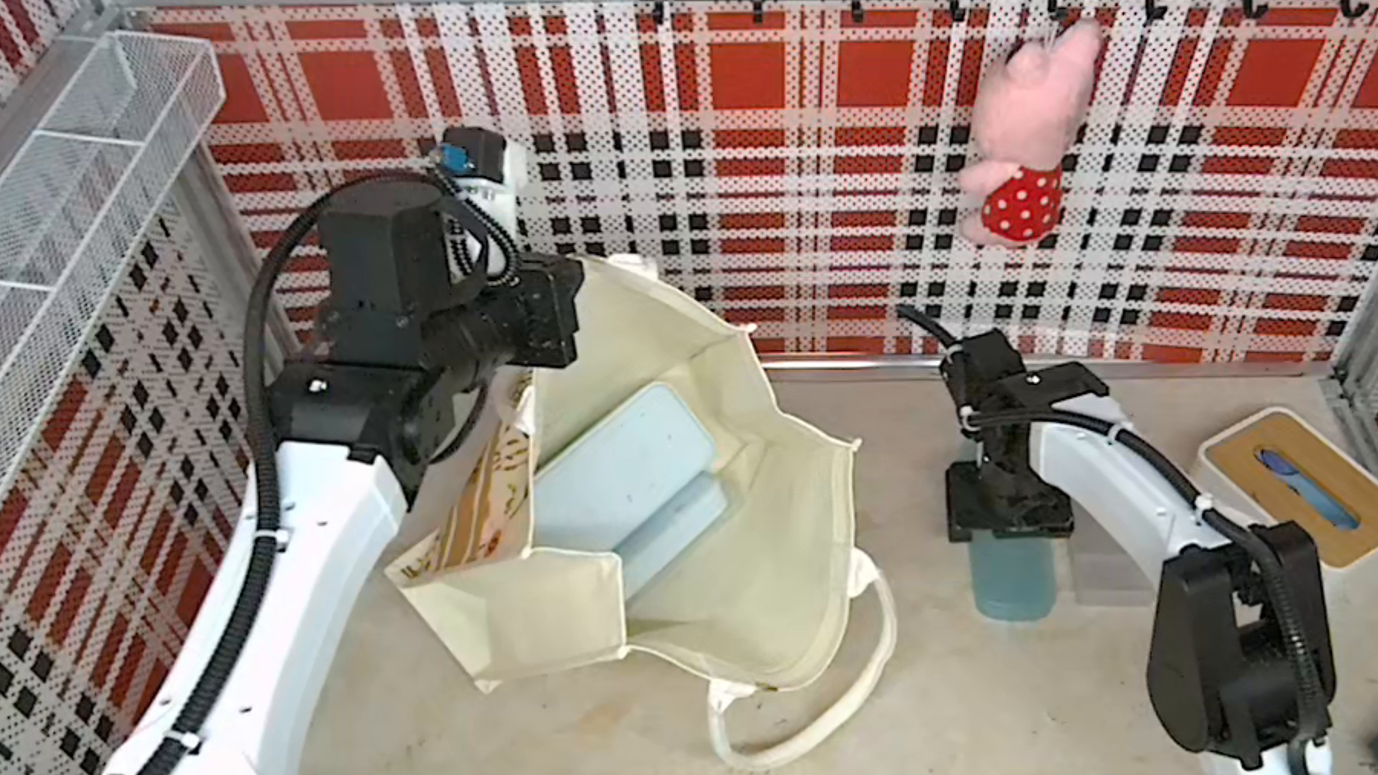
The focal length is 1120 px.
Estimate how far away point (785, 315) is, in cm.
126.5
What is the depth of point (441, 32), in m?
0.973
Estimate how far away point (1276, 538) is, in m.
0.654
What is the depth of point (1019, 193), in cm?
99.9
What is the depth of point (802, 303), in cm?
124.6
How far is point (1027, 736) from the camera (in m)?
0.961
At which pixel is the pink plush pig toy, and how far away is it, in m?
(1013, 188), 0.997 m
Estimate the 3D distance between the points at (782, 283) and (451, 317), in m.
0.611
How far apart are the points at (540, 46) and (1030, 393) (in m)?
0.533
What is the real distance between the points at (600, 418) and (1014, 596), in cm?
41.8
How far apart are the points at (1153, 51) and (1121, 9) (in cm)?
5.3
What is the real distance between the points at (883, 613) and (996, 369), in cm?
21.6
